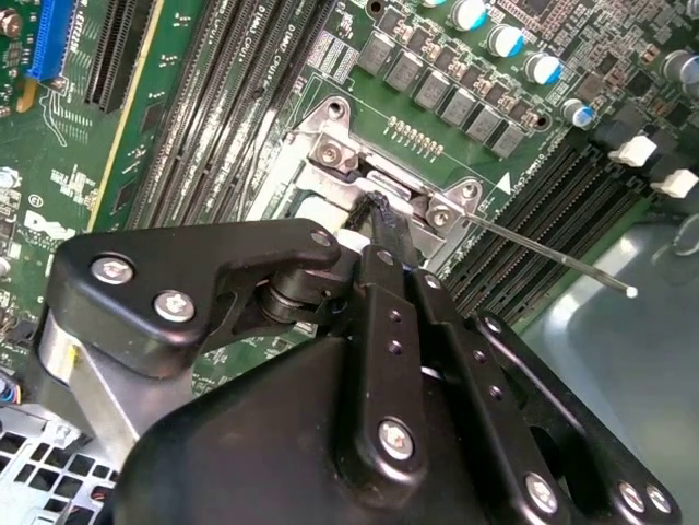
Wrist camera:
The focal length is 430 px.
Estimate the camera's range to the spot at pixel (578, 37). Answer: 132 millimeters.
Depth to the spot at pixel (351, 118), please. Answer: 146 millimeters.
How much distance separates the camera from the spot at pixel (463, 388)? Answer: 87 millimeters.
From the spot at pixel (614, 479), how far is the spot at pixel (351, 118)? Answer: 121 millimeters.
